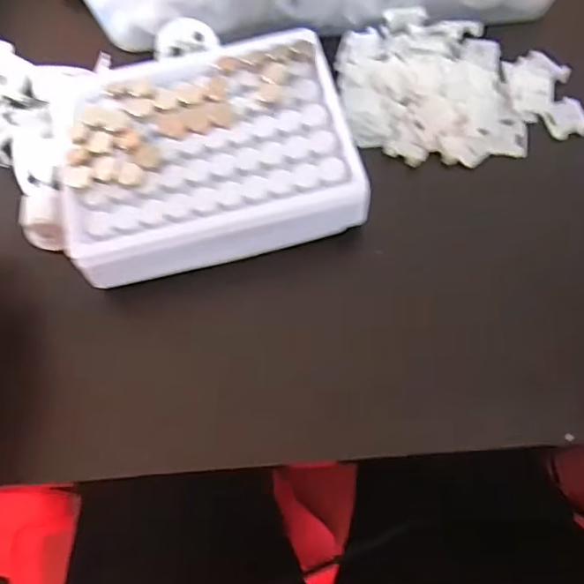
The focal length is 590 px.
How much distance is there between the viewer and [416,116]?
0.296 m

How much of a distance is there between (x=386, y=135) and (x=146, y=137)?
0.118 m

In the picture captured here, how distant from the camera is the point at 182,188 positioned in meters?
0.260

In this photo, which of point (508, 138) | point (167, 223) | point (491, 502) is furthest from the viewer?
point (491, 502)

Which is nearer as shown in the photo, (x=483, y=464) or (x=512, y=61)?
(x=512, y=61)

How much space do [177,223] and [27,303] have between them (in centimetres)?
11.2

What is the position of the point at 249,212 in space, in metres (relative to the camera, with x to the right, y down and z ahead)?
(-0.019, -0.035, 0.256)

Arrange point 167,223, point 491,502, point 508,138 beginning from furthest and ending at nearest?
point 491,502 > point 508,138 > point 167,223

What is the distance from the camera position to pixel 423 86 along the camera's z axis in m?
0.302

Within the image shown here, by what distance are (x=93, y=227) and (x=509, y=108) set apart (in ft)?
0.699

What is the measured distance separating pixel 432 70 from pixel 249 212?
131 mm

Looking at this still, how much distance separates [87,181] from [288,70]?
0.107 m

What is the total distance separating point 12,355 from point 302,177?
0.176 meters

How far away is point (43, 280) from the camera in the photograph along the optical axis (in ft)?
1.038

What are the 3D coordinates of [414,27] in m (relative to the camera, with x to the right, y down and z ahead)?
(0.067, -0.145, 0.320)

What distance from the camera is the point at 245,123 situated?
0.887 ft

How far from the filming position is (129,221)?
0.832 ft

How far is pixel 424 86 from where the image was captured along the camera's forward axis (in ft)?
0.990

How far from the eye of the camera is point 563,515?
0.463 metres

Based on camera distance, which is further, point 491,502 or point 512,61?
point 491,502

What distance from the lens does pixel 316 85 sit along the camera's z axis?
278 mm

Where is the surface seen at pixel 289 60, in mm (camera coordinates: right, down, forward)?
(-1, -111, 280)

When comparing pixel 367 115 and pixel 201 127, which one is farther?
pixel 367 115
